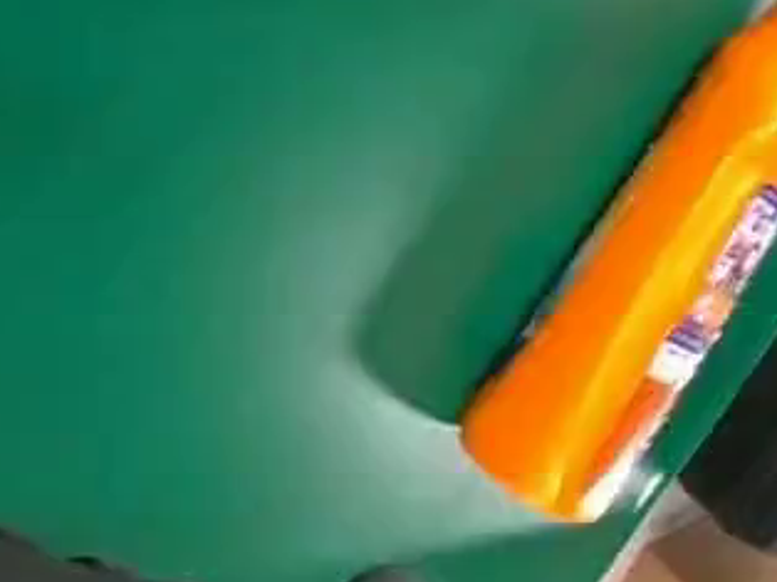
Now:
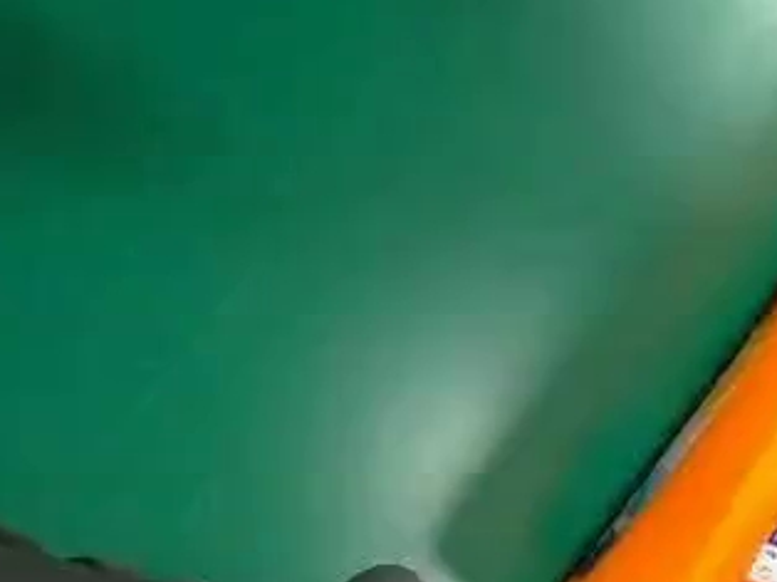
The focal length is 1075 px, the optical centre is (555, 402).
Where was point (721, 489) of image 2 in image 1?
[625, 290]
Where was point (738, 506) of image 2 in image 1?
[641, 307]
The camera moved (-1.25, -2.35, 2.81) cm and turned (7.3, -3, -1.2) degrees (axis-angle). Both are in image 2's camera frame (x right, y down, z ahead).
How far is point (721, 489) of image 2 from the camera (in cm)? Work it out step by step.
Same point in image 1: (625, 290)
Lens distortion: small
Without the rotation = (625, 290) rotated by (-7.3, 3, 1.2) degrees = (682, 429)
Parallax in y = 429 - 489 = -60 px
Pixels from centre = 429 - 402 = 27 px
Depth = (focal length · move down - pixels from centre · move ahead) / parallax = (1075 · (-2.35) - 27 · 2.81) / (-60) = (-2526.25 - 75.87) / (-60) = -2602.12 / (-60) = 43.4 cm
